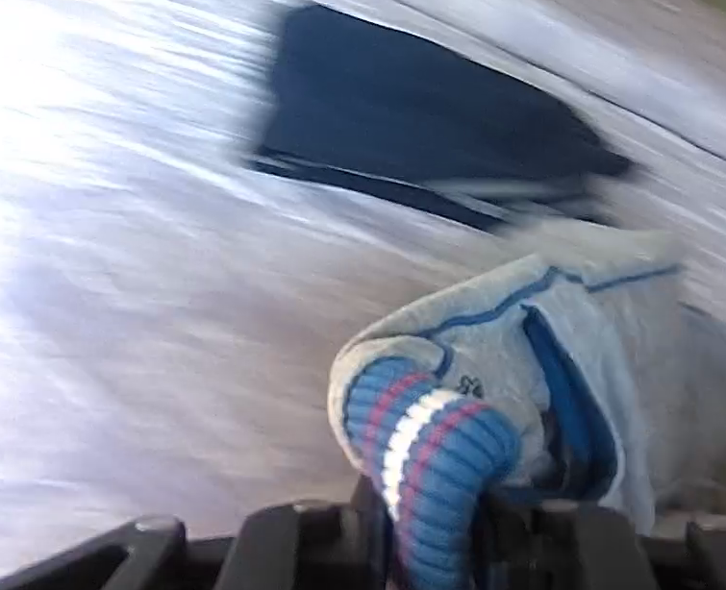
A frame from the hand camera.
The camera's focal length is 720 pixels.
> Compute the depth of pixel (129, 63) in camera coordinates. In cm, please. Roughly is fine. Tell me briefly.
Pixel (129, 63) has a depth from the camera of 57 centimeters.
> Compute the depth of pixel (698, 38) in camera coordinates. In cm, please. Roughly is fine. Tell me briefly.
Pixel (698, 38) has a depth from the camera of 110 centimeters.
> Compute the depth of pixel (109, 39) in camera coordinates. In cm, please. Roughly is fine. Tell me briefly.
Pixel (109, 39) has a depth from the camera of 59 centimeters.
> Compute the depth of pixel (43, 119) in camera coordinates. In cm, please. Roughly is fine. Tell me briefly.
Pixel (43, 119) has a depth from the camera of 48 centimeters.
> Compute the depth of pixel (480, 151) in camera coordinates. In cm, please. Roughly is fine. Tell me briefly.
Pixel (480, 151) has a depth from the camera of 57 centimeters.
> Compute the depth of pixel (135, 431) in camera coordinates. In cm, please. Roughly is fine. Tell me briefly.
Pixel (135, 431) has a depth from the camera of 32 centimeters.
